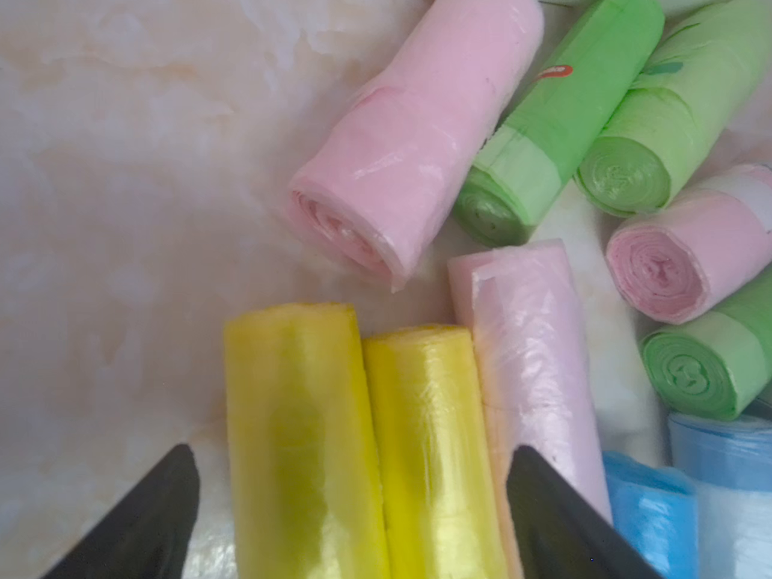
- If a vertical line is drawn on the image halfway between the pale pink roll near (374, 190) and the green roll near (527, 162), is the green roll near (527, 162) to its right or left?
- right
- Scanning the image column by column from left to right, which do you reach first, the green roll near (527, 162) or the pale pink roll near (374, 190)?
- the pale pink roll
- In a top-to-bottom list of what's in the photo, would the yellow roll near (302, 448) be placed ahead of the pale pink roll near (374, 190)?
- no
